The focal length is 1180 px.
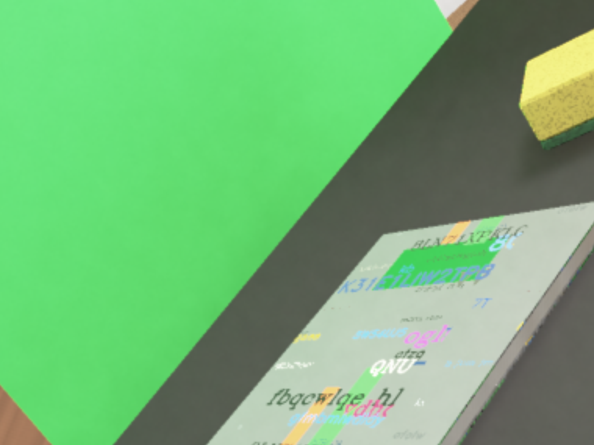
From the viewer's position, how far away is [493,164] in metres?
0.707

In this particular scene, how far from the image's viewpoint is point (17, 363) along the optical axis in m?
0.817

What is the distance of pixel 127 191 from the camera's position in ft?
2.983

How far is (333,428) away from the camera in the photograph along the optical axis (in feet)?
1.757

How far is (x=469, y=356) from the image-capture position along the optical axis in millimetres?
521

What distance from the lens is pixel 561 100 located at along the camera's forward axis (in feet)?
2.171

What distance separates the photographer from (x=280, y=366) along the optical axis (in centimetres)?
62.1

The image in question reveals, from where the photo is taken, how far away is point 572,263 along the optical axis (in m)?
0.548
